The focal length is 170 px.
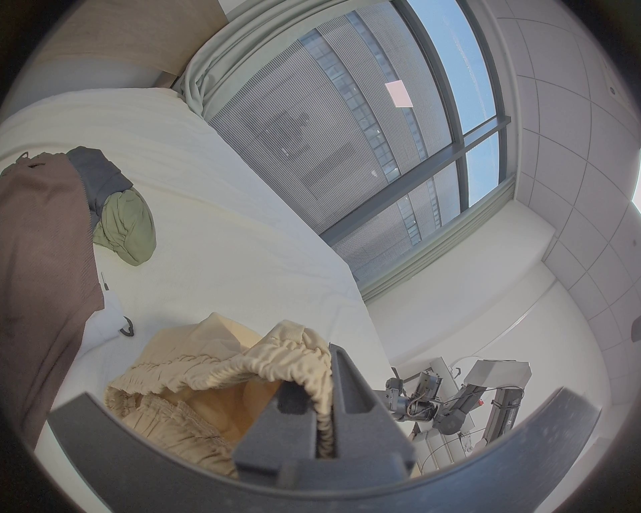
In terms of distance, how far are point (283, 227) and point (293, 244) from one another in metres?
0.105

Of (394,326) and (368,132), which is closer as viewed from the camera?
(368,132)

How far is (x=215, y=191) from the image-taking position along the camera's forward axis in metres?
0.492

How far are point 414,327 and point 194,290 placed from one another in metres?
2.196

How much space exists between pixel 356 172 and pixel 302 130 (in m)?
0.539

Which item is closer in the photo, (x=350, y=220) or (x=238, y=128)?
(x=238, y=128)

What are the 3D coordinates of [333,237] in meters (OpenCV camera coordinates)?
(0.125, -0.174, 1.532)

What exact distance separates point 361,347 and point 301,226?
81.2 centimetres

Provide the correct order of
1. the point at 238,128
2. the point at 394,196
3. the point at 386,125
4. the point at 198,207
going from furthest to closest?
the point at 394,196, the point at 386,125, the point at 238,128, the point at 198,207

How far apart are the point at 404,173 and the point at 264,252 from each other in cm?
146.8

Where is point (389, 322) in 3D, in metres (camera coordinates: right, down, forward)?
(0.859, 0.807, 1.970)

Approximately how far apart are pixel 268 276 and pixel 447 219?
2.184 m

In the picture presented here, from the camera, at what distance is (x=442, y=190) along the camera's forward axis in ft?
4.887

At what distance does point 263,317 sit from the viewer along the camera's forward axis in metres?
0.390

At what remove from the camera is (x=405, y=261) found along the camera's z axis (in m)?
1.775

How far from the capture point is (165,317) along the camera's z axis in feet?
0.648

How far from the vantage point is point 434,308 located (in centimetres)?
177.9

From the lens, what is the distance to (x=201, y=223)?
370 mm

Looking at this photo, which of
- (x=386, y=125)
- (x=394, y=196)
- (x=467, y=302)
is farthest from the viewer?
(x=467, y=302)

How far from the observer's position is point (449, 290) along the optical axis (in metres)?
1.759

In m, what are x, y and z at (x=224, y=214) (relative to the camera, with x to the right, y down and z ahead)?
(-0.285, -0.128, 0.472)

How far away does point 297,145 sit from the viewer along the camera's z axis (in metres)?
1.075

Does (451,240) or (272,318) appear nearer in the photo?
(272,318)
